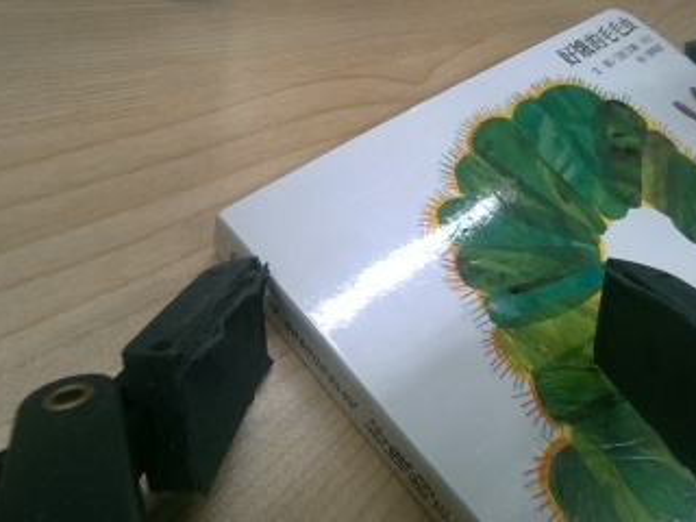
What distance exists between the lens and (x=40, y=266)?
104 mm

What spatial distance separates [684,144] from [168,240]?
6.34 inches

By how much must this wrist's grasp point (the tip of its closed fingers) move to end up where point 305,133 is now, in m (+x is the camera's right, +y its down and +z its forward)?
(-0.031, -0.047, 0.036)

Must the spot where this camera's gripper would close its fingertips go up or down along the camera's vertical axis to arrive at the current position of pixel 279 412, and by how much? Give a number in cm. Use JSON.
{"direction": "down", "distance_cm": 2.4}

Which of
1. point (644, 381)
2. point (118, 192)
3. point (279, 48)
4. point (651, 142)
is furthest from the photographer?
point (279, 48)

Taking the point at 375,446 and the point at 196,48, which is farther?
the point at 196,48

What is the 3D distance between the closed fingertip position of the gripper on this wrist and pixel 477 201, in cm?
2.5

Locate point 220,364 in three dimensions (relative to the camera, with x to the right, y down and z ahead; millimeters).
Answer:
(-19, 15, 71)

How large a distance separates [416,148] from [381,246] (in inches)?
1.24

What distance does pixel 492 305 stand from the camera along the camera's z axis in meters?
0.094

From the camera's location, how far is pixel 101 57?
142 mm

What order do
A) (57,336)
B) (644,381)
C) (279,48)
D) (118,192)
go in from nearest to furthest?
(644,381), (57,336), (118,192), (279,48)

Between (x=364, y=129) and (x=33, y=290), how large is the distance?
10.3 centimetres

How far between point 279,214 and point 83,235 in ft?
0.159

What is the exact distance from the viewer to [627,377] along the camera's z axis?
0.081 metres

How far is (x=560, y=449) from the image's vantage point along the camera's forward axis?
0.269 feet

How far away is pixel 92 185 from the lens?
11.8 cm

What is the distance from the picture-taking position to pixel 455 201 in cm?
10.6

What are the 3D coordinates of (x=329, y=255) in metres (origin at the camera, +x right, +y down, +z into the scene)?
(-0.003, -0.001, 0.093)

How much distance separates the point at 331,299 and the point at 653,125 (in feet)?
0.433

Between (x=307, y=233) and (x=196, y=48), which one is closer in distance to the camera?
(x=307, y=233)

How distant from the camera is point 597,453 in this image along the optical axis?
83mm

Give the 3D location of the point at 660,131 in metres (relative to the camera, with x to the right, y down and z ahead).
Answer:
(0.103, -0.043, 0.148)

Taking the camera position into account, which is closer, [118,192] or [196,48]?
[118,192]

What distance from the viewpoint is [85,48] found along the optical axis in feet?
0.465

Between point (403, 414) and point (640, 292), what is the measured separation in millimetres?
48

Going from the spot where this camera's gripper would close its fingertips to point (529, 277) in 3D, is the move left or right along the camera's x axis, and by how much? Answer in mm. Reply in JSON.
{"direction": "right", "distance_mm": 21}
